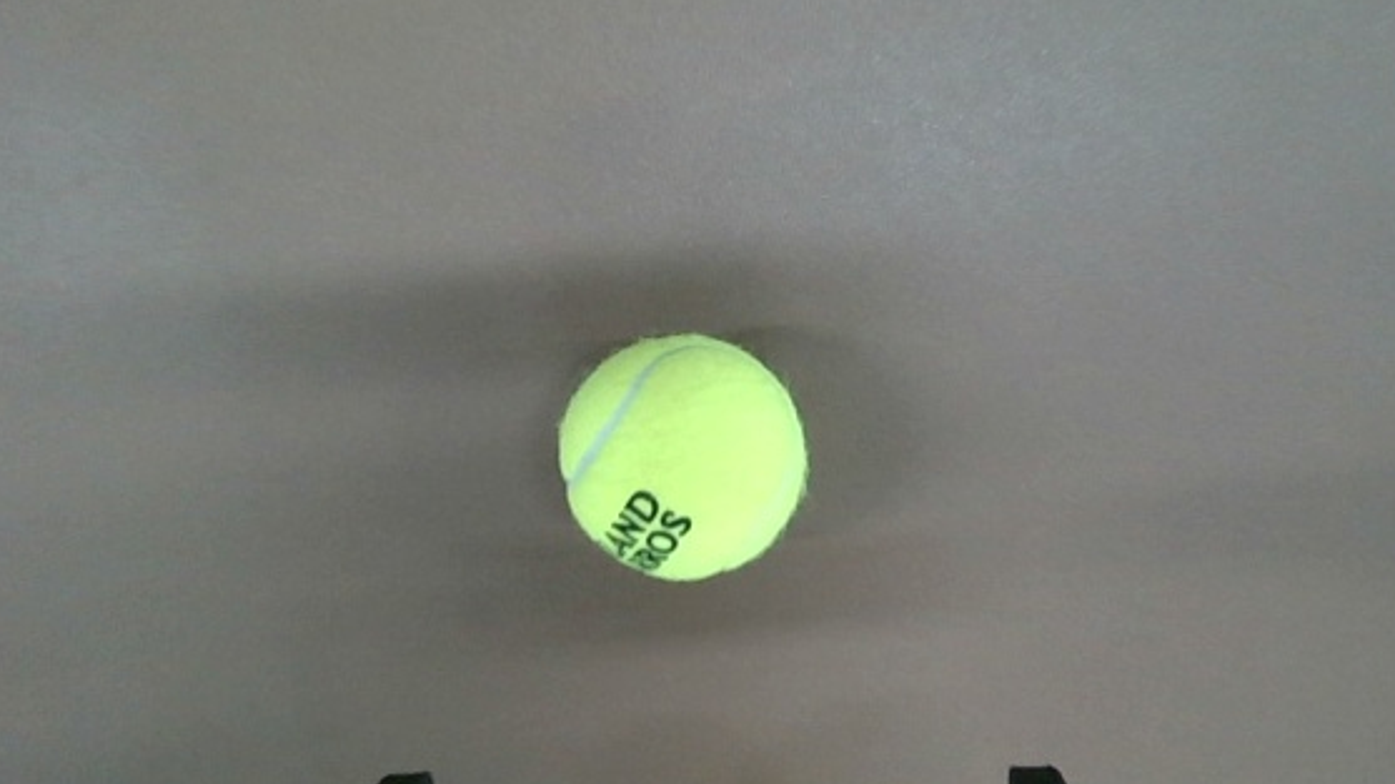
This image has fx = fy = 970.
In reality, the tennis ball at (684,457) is 6.5 cm wide.
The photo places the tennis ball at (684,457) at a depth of 24.9 cm.
